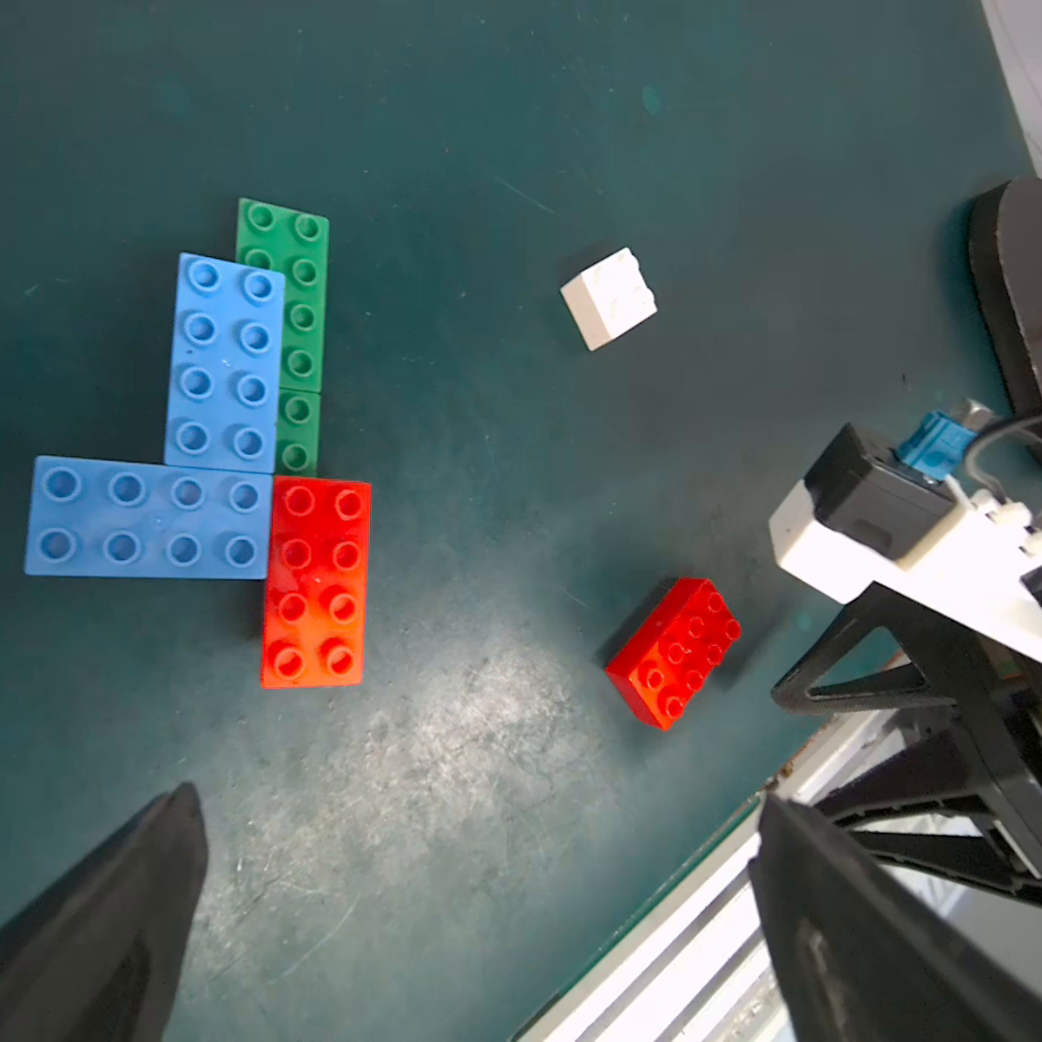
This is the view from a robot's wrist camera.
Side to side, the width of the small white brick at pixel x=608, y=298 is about 1.4 inches.
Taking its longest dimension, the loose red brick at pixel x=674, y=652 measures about 2.6 inches.
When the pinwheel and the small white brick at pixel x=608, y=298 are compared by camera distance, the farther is the small white brick.
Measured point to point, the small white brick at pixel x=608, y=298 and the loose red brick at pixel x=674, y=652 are 6.1 inches apart.
